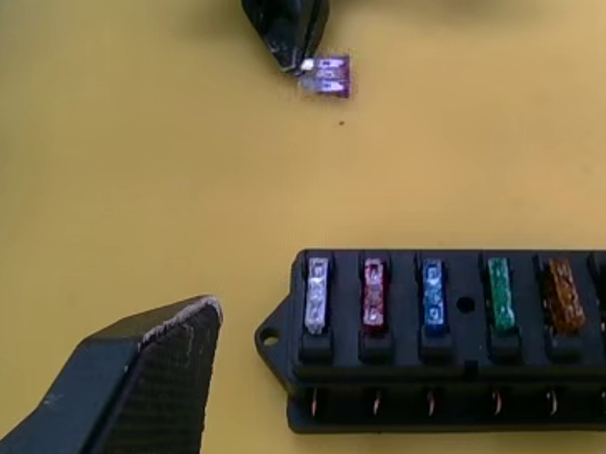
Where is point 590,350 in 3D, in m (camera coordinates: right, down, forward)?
(0.074, 0.032, 0.160)

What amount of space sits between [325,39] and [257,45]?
2.7 centimetres

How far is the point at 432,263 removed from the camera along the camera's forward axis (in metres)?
0.18

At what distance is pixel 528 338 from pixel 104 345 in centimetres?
12.0

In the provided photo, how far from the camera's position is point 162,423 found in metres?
0.08

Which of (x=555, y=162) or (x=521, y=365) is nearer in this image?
(x=521, y=365)

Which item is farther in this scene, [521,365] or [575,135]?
[575,135]

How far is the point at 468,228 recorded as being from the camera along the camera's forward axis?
0.21 metres

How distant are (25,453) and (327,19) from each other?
0.23 metres

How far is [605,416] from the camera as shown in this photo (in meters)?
0.17

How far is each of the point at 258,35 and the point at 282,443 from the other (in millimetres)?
163

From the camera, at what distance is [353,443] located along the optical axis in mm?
182

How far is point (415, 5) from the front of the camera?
0.899ft

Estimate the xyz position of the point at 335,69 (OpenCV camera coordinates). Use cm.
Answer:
(1.3, -6.0, 25.1)

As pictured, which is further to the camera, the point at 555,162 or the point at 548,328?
the point at 555,162

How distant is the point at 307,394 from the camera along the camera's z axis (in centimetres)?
18.3

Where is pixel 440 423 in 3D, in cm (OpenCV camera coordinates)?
(3.7, 5.3, 17.1)

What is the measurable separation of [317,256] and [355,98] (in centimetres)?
8.9

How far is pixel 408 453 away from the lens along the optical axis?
0.18m

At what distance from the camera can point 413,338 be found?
0.17 m

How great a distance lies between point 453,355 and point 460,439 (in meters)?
0.03
